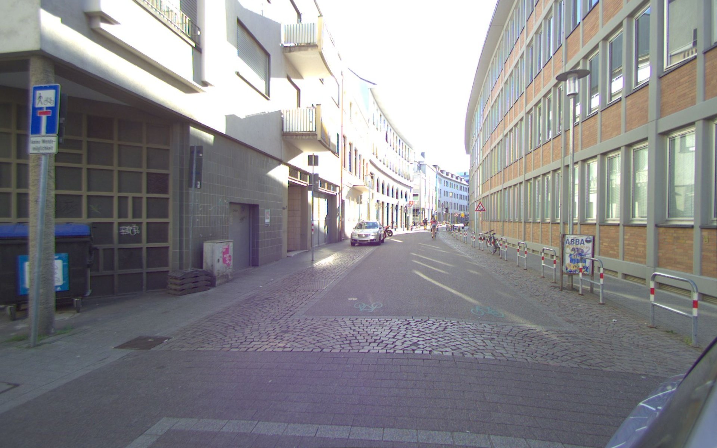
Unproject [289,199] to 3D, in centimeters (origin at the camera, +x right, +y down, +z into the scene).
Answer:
(-301, -90, 1741)

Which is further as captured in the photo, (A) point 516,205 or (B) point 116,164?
(A) point 516,205

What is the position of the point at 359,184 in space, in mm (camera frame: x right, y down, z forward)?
(496, -2671, 29501)

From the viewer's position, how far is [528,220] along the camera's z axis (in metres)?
18.3

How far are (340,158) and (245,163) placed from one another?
13.6 m

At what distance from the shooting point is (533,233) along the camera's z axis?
17345 millimetres

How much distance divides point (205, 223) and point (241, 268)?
2.70m

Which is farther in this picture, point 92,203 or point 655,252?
point 655,252

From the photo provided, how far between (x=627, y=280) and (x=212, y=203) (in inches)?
408

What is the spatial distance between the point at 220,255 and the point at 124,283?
1.94m

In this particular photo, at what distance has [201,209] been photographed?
28.2ft

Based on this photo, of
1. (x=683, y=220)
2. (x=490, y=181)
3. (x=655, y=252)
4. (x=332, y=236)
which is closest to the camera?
(x=683, y=220)

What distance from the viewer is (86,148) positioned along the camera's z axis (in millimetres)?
7105

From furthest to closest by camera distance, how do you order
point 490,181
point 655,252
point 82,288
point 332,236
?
point 490,181
point 332,236
point 655,252
point 82,288

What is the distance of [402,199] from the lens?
2559 inches

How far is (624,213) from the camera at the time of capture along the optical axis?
9727mm

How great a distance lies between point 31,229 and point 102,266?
8.38 ft

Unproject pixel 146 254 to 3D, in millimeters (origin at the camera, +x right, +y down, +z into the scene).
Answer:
(-4317, 701, 7722)

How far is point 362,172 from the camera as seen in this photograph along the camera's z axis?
35.1 metres

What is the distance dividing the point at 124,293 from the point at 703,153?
38.2 ft

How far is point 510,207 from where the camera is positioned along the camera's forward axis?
22061 mm

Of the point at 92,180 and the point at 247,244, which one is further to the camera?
the point at 247,244

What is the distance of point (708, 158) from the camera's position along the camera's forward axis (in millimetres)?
7051
